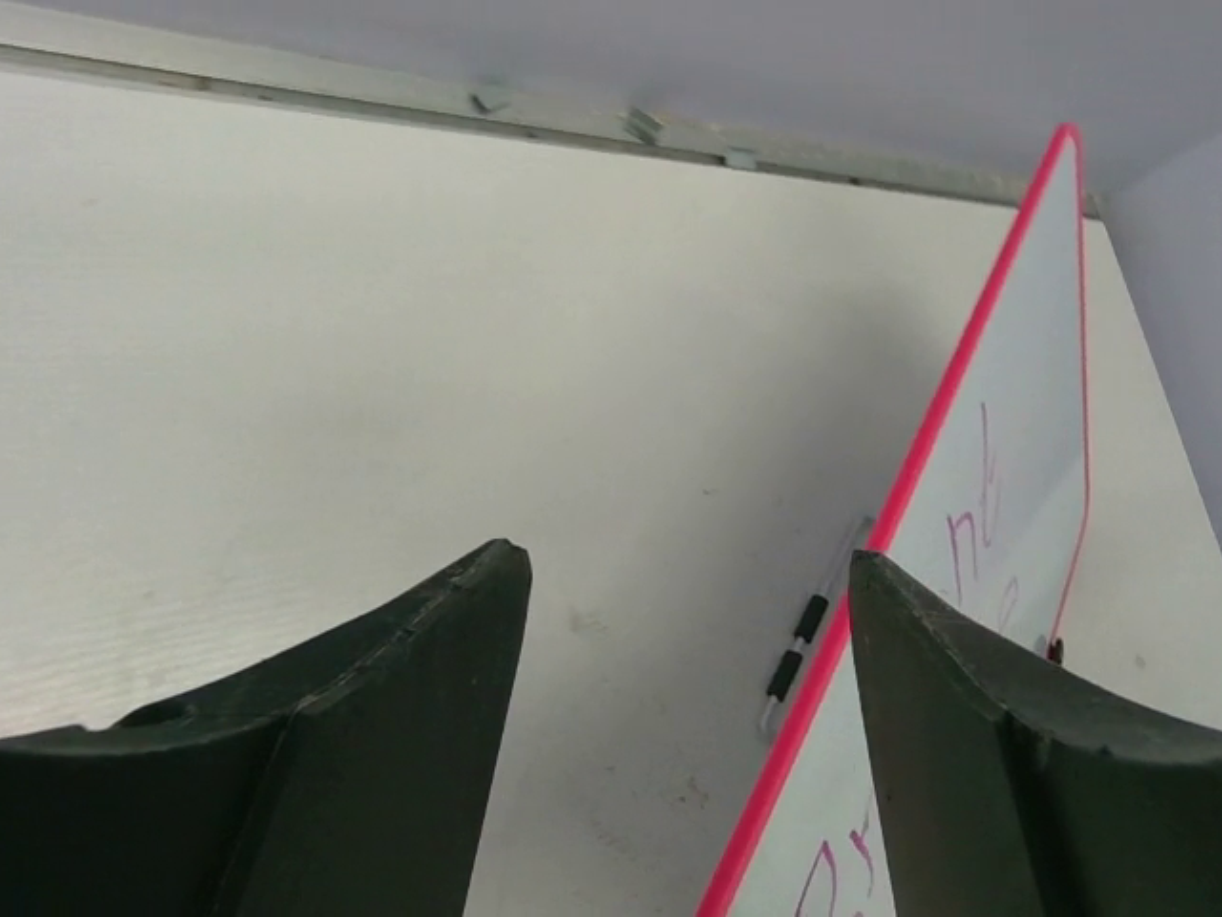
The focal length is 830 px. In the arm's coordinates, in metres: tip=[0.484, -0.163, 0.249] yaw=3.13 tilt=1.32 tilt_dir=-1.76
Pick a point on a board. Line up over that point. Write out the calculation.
Board: pixel (982, 516)
Spot straight below the gripper: (381, 690)
Gap right in the picture ≈ 0.189 m
Gap up in the picture ≈ 0.067 m
Picture right, in the arm's axes = (cos(yaw), sin(yaw)) = (cos(3.13), sin(3.13)) = (-1.000, 0.012)
Picture up, in the arm's axes = (-sin(yaw), cos(yaw)) = (-0.012, -1.000)
Move = gap right × picture right + gap up × picture up = 0.189 × (-1.000, 0.012) + 0.067 × (-0.012, -1.000) = (-0.190, -0.065) m
Target = tip + move = (0.484, -0.163) + (-0.190, -0.065) = (0.294, -0.228) m
Distance to move = √((-0.190)² + (-0.065)²) = 0.201 m
Already lined up (within 0.02 m)? 0.201 ≥ 0.02, so no
